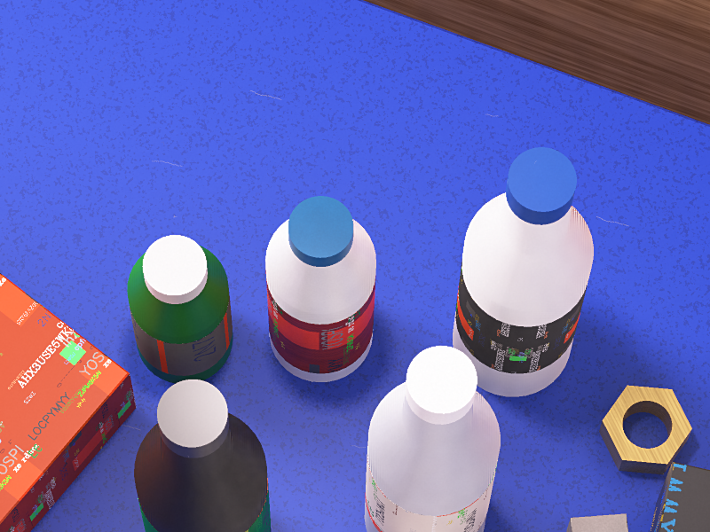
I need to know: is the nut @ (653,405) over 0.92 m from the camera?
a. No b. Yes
b
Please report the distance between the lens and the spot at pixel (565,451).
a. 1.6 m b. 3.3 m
a
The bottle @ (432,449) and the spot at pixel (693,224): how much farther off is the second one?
0.2 m
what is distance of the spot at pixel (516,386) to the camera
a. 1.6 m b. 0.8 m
a
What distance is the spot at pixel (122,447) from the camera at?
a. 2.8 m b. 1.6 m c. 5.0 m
b
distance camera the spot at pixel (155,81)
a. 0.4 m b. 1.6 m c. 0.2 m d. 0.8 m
b
